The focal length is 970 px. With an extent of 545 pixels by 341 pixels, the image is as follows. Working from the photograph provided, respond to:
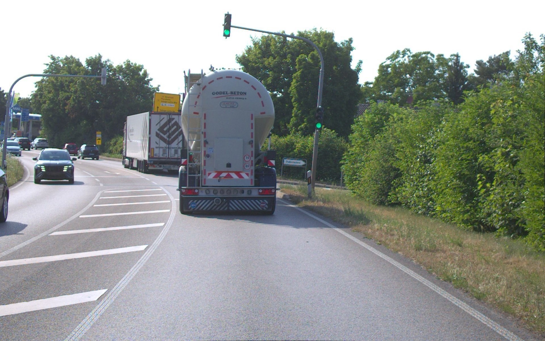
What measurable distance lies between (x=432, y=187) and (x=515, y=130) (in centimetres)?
681

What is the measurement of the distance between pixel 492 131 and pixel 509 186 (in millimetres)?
2128

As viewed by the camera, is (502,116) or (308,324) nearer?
(308,324)

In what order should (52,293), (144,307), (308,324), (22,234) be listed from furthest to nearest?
(22,234) → (52,293) → (144,307) → (308,324)

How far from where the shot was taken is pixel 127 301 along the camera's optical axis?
1023 centimetres

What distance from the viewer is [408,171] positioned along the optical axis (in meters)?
30.4

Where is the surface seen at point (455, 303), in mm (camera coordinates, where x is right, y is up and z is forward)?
(1957, -1442, 10324)

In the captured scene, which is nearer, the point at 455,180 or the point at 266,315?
the point at 266,315

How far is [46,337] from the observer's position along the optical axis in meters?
8.14

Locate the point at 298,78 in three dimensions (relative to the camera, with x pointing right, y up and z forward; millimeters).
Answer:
(1960, 6253, 69294)

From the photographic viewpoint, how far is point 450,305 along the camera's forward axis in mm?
10309

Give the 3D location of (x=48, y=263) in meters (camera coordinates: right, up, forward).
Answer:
(-3.10, -1.34, 13.57)

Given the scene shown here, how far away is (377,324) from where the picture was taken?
909 centimetres

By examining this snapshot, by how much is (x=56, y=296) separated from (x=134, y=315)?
5.21 ft

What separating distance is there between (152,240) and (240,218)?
6.55 m

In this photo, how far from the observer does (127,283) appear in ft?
38.1

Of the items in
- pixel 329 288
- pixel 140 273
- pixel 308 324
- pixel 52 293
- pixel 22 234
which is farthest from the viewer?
pixel 22 234

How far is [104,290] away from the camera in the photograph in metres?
11.1

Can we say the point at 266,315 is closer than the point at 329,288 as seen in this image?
Yes

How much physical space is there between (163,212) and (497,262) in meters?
13.1

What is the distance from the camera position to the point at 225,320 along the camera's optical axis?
9.08 m

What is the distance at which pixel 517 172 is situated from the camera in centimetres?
1746

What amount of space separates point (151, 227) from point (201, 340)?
12.2m
